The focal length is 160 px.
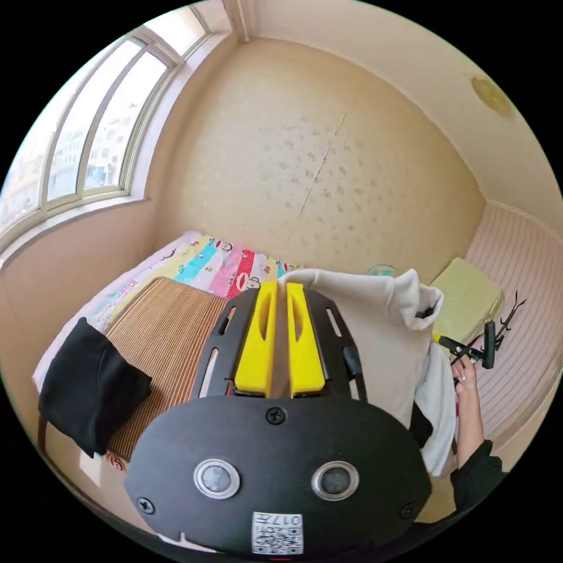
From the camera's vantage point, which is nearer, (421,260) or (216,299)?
(216,299)

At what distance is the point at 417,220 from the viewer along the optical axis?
1304 millimetres

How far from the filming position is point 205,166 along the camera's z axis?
1.079 m

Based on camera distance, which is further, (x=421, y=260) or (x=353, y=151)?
(x=421, y=260)

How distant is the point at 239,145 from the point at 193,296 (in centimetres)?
122.0

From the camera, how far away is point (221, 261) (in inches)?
44.87

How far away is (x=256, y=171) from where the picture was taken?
44.82 inches

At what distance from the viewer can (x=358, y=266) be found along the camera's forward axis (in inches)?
62.34

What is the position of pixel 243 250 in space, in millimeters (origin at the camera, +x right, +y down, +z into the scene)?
(-350, -333, 1408)

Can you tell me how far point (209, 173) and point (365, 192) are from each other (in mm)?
1350

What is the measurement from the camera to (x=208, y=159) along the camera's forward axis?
1050 millimetres

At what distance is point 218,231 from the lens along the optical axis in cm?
137.4

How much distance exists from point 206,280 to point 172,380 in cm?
60.0

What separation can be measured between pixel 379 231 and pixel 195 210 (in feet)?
5.631

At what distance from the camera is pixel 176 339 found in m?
0.556

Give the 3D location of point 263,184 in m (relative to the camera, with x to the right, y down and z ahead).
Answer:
(-0.163, -0.844, 1.194)
